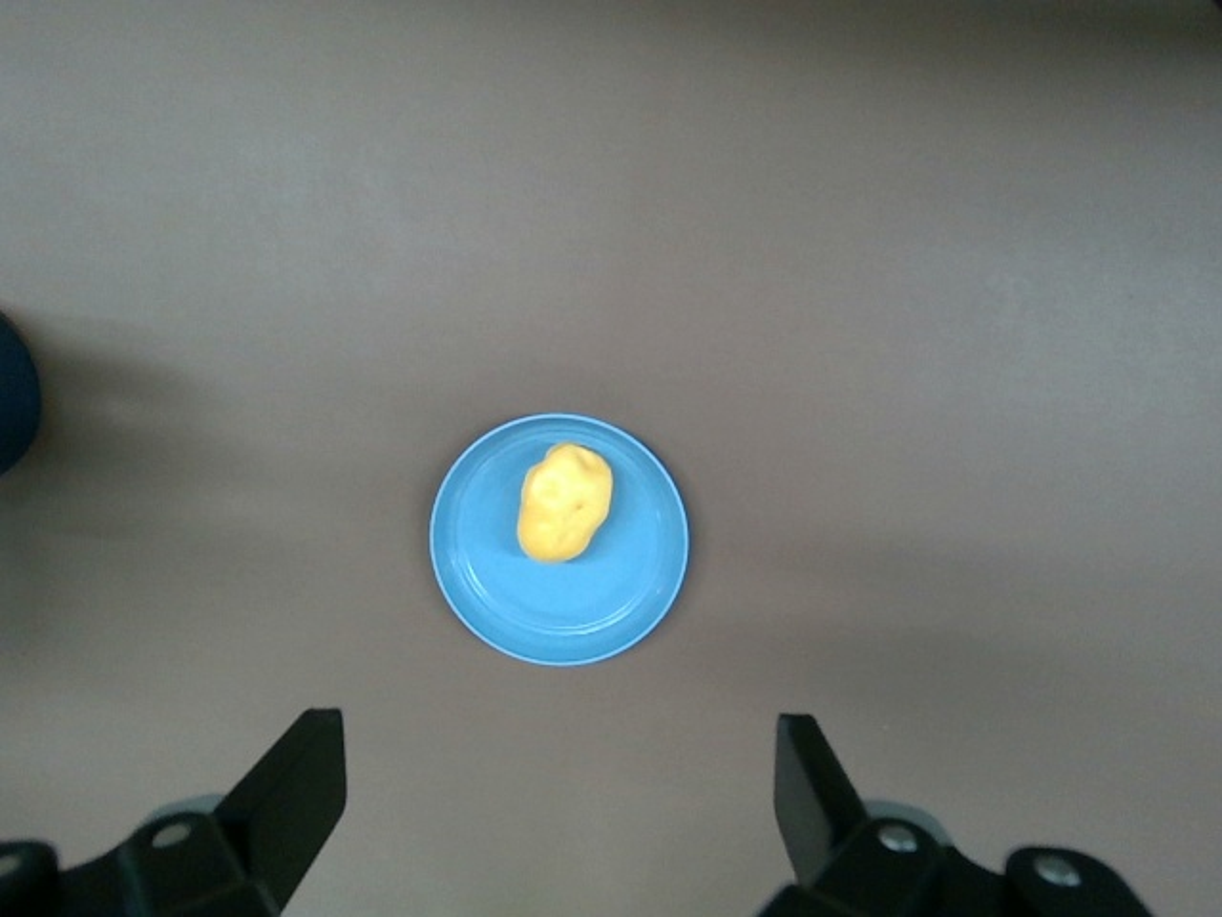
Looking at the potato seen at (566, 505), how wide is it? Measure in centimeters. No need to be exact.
Approximately 7 cm.

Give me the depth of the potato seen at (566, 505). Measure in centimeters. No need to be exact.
Approximately 53 cm.

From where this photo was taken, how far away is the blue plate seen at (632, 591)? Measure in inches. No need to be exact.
Approximately 23 in.

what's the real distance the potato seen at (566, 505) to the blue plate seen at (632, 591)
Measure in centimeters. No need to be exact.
Approximately 11 cm.

